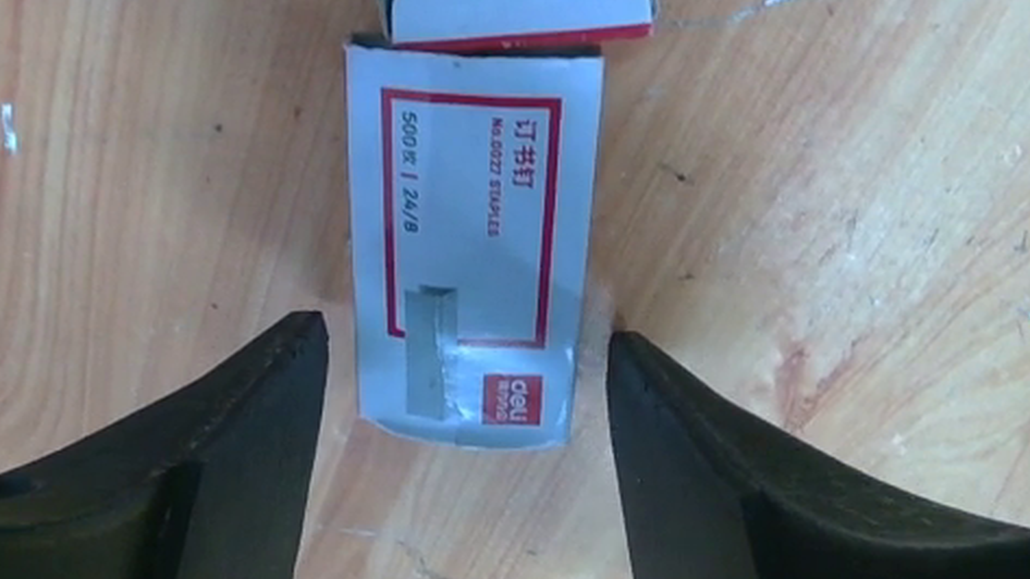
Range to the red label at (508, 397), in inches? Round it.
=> Its depth is about 6in.
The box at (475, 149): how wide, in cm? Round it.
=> Close to 4cm.
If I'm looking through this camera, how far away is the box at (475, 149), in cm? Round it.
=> Depth: 13cm.
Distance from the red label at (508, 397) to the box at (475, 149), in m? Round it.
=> Roughly 0.04m.
